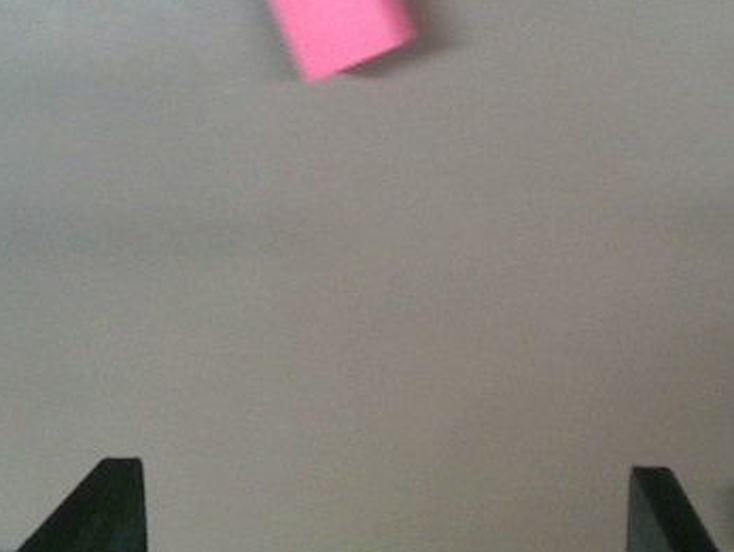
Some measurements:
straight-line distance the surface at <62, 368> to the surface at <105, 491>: 556 mm
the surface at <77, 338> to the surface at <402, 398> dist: 252 mm
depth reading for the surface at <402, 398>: 612 mm
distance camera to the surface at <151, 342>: 639 mm
